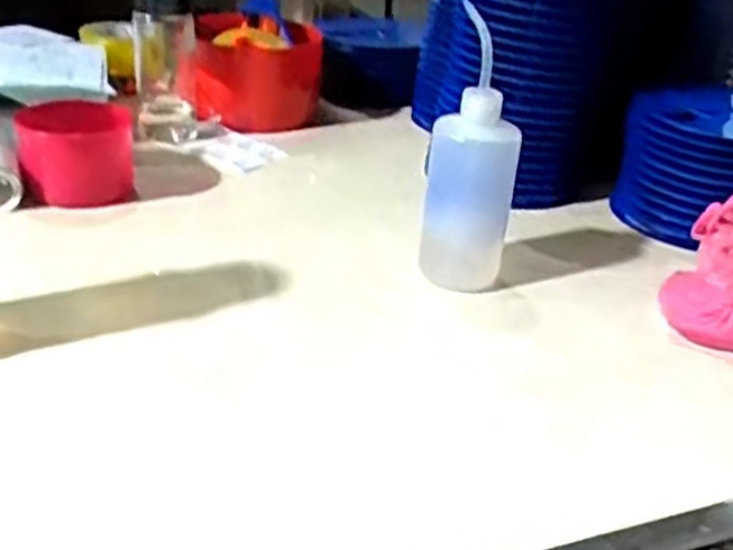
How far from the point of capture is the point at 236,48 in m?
1.034

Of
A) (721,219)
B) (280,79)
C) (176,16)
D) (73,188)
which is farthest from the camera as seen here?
(280,79)

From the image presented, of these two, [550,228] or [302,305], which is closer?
[302,305]

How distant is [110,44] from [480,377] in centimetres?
77.9

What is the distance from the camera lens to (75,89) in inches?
38.28

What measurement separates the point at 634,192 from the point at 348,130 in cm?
34.7

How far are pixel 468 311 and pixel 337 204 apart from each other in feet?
0.876

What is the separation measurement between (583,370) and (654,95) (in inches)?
14.13

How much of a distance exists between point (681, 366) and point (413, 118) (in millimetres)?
570

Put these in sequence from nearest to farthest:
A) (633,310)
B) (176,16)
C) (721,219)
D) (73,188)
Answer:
(721,219)
(633,310)
(73,188)
(176,16)

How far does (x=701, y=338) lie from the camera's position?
2.192 feet

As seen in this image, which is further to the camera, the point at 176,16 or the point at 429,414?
the point at 176,16

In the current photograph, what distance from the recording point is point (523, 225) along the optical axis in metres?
0.864

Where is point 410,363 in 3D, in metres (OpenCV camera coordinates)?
(0.035, 0.070, 0.676)

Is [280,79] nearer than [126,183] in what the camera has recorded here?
No

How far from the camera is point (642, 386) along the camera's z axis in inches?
25.55

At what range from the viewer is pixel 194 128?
1.030 m

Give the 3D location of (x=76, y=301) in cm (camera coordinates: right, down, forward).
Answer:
(-22.3, 2.0, 65.9)

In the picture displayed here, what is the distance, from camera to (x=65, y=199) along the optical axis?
802mm

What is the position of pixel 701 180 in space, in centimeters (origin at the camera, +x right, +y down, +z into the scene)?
(33.9, -9.6, 85.8)

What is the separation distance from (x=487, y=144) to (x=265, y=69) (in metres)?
0.481

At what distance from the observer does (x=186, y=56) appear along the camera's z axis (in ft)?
3.310

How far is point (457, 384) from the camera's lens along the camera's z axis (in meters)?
0.671
